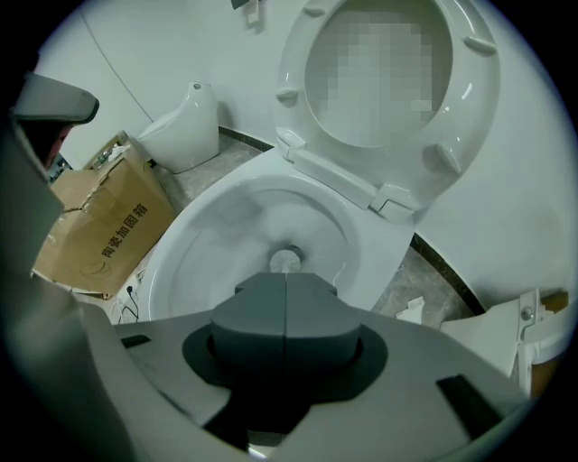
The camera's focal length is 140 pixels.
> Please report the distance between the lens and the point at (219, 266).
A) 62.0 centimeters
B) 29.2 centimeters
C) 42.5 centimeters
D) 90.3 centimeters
B
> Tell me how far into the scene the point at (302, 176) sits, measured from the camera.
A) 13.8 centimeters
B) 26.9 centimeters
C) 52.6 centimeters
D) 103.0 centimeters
B
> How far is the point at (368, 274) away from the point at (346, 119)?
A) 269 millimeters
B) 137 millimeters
A
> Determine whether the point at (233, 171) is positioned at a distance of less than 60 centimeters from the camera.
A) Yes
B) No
A
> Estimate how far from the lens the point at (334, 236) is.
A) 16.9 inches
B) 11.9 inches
B
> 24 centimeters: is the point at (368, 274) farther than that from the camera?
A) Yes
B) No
B
